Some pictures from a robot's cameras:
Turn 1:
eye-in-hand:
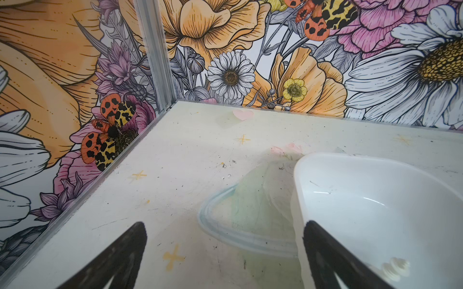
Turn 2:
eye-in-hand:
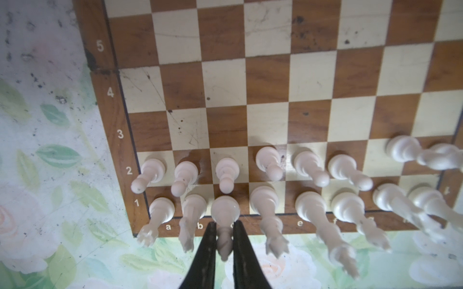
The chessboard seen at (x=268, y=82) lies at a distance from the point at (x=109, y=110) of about 0.10 m.
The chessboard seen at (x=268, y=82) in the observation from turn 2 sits 0.10 m from the camera.
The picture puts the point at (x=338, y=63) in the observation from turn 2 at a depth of 0.09 m.
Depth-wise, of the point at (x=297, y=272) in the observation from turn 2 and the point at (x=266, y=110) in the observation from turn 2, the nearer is the point at (x=266, y=110) in the observation from turn 2.
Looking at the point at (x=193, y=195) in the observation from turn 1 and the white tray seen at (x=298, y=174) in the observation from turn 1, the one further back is the point at (x=193, y=195) in the observation from turn 1.
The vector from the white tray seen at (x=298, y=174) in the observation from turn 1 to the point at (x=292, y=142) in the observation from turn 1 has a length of 0.16 m.
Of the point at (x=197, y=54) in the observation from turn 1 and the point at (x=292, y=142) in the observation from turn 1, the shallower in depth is the point at (x=292, y=142) in the observation from turn 1.
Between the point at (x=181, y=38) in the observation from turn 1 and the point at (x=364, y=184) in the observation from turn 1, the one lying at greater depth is the point at (x=181, y=38) in the observation from turn 1.
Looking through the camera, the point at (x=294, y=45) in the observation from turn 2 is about 0.09 m away.
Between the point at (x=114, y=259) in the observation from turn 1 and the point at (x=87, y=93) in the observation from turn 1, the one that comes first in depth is the point at (x=114, y=259) in the observation from turn 1.
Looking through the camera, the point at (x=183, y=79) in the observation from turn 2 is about 0.10 m away.
